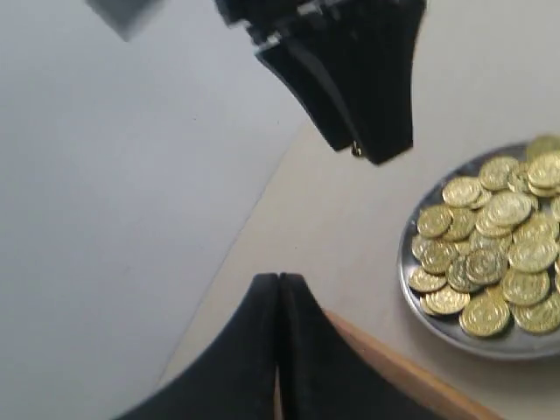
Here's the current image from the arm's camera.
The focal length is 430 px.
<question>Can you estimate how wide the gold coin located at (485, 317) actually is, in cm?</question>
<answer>4 centimetres</answer>
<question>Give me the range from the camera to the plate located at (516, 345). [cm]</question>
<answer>30 centimetres</answer>
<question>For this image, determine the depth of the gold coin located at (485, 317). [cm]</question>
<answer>33 centimetres</answer>
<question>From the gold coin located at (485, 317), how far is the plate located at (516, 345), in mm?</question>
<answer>29 millimetres</answer>
